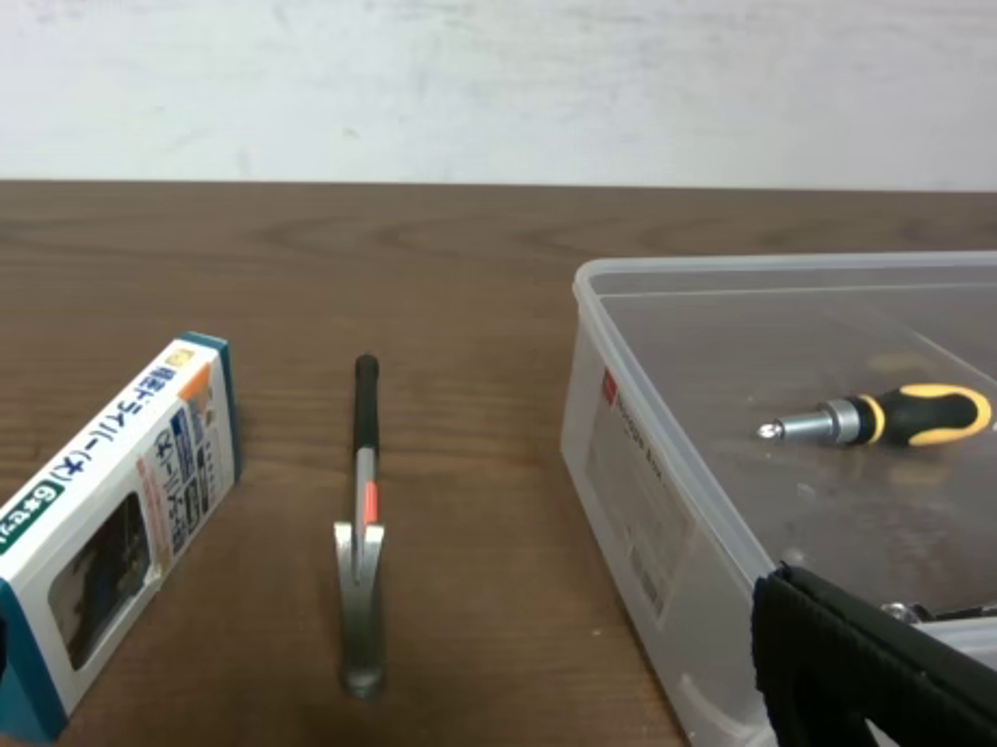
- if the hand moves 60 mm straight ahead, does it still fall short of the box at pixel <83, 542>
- yes
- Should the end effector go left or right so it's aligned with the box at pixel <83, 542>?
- left
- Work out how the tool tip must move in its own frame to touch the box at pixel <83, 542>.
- 99 mm to the left / 75 mm down / 100 mm forward
